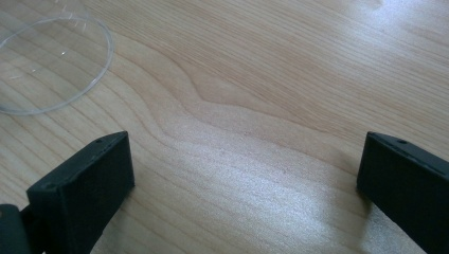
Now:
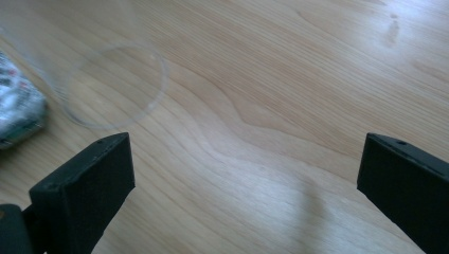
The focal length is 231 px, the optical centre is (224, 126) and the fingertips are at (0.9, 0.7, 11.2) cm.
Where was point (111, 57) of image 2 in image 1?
[46, 31]
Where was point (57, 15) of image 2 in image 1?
out of view
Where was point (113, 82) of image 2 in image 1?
[47, 59]
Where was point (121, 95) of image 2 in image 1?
[54, 75]
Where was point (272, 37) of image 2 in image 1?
[239, 3]
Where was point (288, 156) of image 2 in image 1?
[255, 137]
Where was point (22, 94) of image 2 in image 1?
out of view
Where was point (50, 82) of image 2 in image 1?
out of view
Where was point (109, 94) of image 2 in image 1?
[40, 74]
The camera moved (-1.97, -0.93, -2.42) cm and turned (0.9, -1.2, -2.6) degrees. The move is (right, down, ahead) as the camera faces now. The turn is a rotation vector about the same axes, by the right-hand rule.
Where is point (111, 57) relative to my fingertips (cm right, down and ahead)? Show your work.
Match in image 1: (46, 31)
Lens distortion: small
With the camera's turn undone = (46, 31) rotated by (-0.9, 1.2, 2.6) degrees = (59, 29)
Disparity in x = 59 − 111 = -52 px
Pixels from centre = 59 − 224 = -165 px
Depth = (focal length × move right − pixels from centre × move ahead) / disparity = (231 × (-1.97) − (-165) × (-2.42)) / (-52) = (-455.07 − 399.3) / (-52) = -854.37 / (-52) = 16.4 cm
Right of the camera = (x − centre x) × depth / focal length = (111 − 224) × 16.4 / 231 = -8.0 cm
Down from the camera = (y − centre y) × depth / focal length = (57 − 126) × 16.4 / 231 = -4.9 cm
From the fingertips = (right, down, depth) − fingertips = (-8.0, -4.9, 16.4) − (0.9, 0.7, 11.2) = (-8.9, -5.6, 5.2) cm
Between the fingers? no
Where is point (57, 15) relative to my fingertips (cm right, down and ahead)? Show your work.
Match in image 1: out of view, so can't triangulate
Depth ≈ 18.3 cm
Right of the camera = (x − centre x) × depth / focal length = (57 − 224) × 18.3 / 231 = -13.2 cm
Down from the camera = (y − centre y) × depth / focal length = (15 − 126) × 18.3 / 231 = -8.8 cm
From the fingertips = (right, down, depth) − fingertips = (-13.2, -8.8, 18.3) − (0.9, 0.7, 11.2) = (-14.1, -9.5, 7.1) cm
Between the fingers? no
